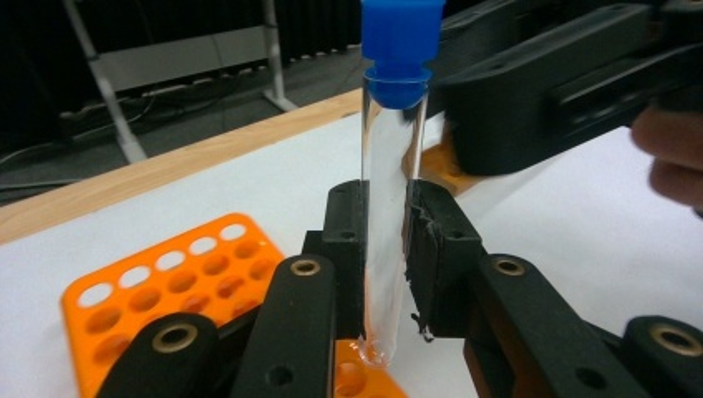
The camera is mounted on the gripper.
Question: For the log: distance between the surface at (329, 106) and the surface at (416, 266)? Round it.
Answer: Best guess: 51 cm.

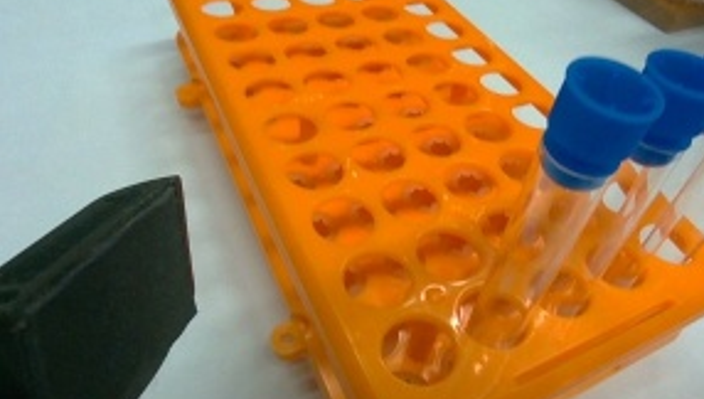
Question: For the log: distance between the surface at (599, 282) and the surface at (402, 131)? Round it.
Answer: Best guess: 8 cm.

